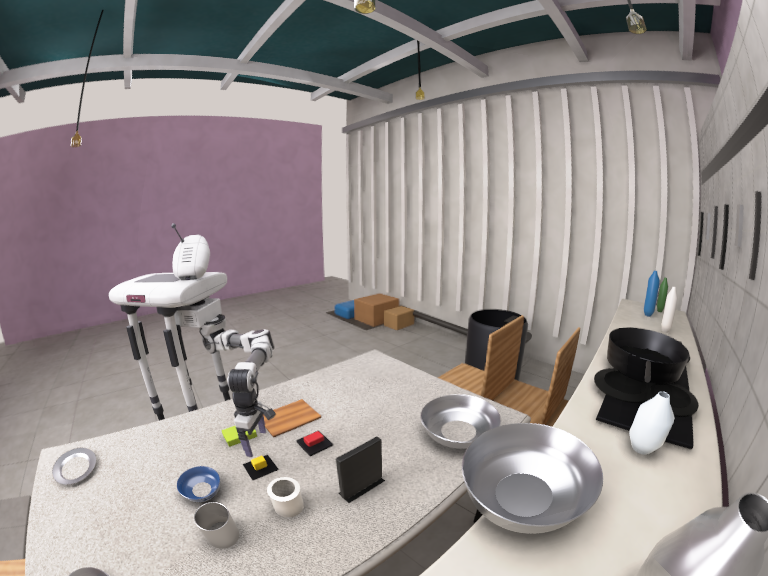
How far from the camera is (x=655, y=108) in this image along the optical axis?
69.21 inches

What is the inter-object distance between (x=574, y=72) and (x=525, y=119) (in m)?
0.78

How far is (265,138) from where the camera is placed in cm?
559.8

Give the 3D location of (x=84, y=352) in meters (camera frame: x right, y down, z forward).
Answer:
(-4.191, 0.903, 2.933)

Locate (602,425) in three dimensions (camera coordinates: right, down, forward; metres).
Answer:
(0.677, 0.426, 0.750)

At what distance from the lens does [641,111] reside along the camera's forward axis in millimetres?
1872

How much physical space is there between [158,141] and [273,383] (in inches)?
188.66

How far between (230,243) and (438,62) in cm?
477.9

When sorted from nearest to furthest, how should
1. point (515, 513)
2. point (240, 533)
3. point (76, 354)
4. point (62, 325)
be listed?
1. point (515, 513)
2. point (240, 533)
3. point (76, 354)
4. point (62, 325)

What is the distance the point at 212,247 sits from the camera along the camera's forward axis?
534.3 cm

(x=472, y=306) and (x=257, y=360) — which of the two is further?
(x=472, y=306)

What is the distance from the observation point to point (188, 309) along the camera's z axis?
1194 mm

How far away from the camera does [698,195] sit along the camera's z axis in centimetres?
163.0

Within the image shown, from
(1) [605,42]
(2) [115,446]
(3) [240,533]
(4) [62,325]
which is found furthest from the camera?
(4) [62,325]

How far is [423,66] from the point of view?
11.158ft

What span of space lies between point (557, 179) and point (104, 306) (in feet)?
22.75

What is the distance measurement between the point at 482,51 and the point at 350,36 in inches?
60.01

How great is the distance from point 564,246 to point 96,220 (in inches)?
266.36

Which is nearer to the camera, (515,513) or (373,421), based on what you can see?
(515,513)

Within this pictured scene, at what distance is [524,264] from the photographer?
315.7 centimetres

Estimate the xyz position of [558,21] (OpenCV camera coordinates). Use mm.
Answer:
(1383, -2112, 1588)

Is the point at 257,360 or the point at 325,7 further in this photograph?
the point at 325,7

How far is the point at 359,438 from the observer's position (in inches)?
41.87
